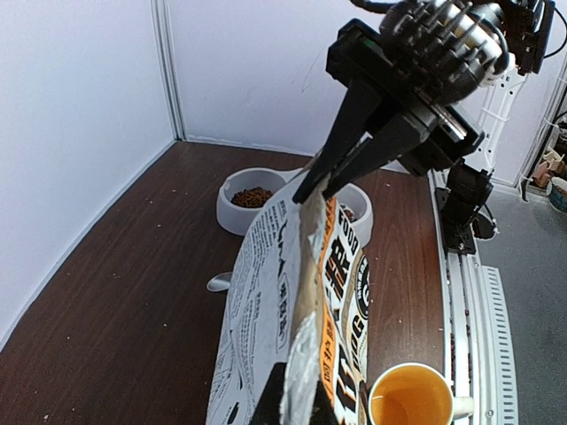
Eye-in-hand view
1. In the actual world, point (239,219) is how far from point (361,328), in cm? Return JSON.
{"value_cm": 32.3}
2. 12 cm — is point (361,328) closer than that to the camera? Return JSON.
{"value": false}
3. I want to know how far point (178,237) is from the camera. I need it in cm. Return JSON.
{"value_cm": 53.9}
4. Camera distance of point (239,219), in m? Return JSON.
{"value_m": 0.528}
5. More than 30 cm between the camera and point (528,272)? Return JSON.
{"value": true}
